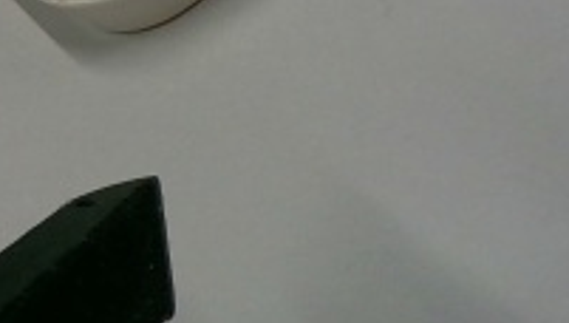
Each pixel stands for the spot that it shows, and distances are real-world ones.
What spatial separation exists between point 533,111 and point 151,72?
0.108 metres

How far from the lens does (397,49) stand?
0.159 m

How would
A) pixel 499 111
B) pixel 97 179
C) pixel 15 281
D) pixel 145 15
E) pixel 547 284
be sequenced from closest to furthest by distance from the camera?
pixel 15 281
pixel 547 284
pixel 499 111
pixel 97 179
pixel 145 15

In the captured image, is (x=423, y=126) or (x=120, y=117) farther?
(x=120, y=117)

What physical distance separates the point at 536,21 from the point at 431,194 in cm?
5.7

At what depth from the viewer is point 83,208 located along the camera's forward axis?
0.271 ft

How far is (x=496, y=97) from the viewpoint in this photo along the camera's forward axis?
140mm

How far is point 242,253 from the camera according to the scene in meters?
0.139

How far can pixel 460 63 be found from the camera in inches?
5.87

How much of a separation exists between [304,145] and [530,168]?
0.054 metres

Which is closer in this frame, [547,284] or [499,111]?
[547,284]

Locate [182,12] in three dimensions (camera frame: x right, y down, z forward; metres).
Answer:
(-0.030, -0.046, 0.197)

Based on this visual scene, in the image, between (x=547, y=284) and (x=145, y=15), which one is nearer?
(x=547, y=284)

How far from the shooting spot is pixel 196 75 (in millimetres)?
178

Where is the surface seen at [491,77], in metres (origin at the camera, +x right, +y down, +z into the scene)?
(0.050, -0.020, 0.143)

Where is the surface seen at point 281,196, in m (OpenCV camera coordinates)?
(0.000, 0.008, 0.144)

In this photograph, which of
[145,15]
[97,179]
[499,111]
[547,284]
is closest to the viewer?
[547,284]

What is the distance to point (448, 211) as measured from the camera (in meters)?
0.127

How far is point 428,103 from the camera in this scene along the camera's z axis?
14.5 centimetres

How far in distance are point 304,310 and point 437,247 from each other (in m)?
0.030

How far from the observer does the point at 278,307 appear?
128 mm

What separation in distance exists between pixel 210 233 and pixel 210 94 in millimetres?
43
